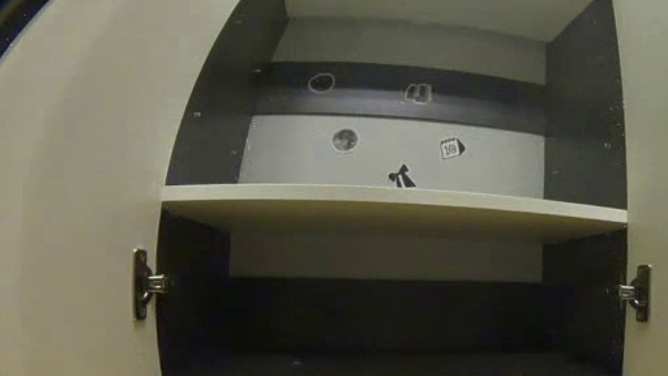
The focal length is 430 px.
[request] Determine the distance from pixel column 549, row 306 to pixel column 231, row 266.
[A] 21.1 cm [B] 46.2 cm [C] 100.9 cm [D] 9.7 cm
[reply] [B] 46.2 cm
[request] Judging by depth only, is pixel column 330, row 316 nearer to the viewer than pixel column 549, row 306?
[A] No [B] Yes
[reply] [A] No
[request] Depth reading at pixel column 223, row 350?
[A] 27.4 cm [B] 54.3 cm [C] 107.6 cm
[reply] [B] 54.3 cm
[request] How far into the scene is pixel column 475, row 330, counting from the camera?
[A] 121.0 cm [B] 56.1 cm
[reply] [B] 56.1 cm
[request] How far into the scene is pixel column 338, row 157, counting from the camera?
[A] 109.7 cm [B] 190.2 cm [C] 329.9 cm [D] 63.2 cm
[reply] [D] 63.2 cm
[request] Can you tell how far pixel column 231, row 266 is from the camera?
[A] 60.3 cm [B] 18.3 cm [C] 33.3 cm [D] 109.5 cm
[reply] [A] 60.3 cm
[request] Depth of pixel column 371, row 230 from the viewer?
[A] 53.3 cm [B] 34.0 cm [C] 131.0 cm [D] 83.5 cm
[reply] [A] 53.3 cm
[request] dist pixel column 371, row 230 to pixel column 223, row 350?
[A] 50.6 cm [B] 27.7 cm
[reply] [B] 27.7 cm
